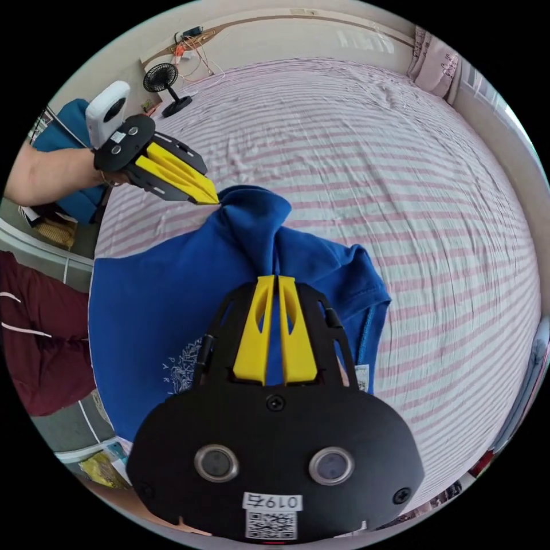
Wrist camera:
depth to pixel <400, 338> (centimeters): 14.7
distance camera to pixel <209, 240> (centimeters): 20.2
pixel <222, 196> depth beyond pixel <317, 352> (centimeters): 14.8
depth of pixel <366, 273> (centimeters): 15.5
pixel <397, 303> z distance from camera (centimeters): 15.6
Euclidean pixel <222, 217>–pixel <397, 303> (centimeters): 24.9
